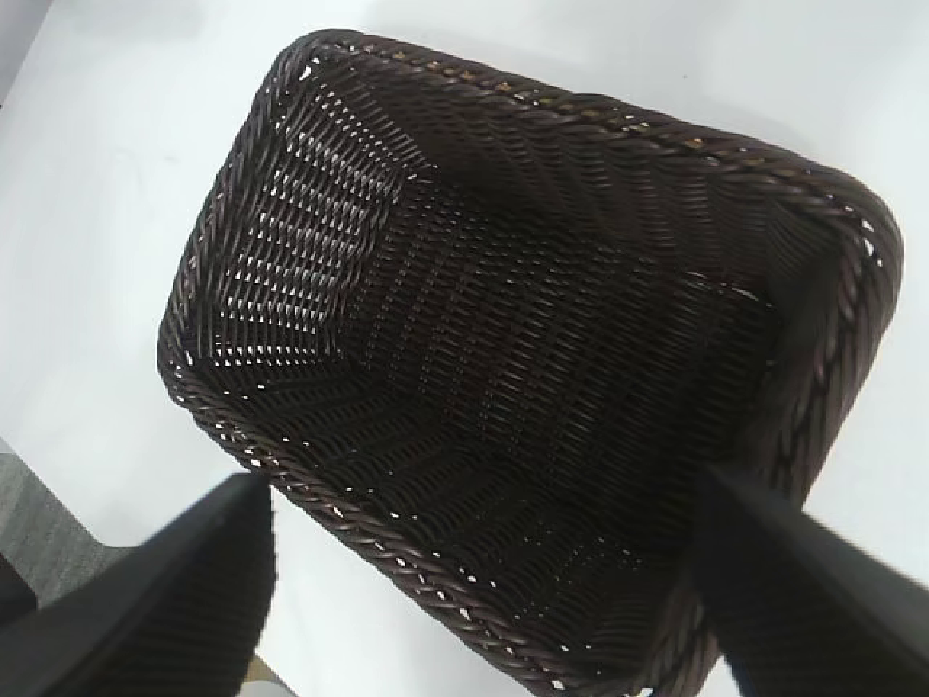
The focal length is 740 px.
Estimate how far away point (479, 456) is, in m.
0.36
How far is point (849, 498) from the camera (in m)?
0.30
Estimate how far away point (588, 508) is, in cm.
33.5
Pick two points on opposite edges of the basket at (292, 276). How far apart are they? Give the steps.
Physical size ≈ 19.5 cm
Opposite edges: (393, 583), (624, 104)
Size in pixels = √((624 − 393)² + (583 − 104)²) = 532 px
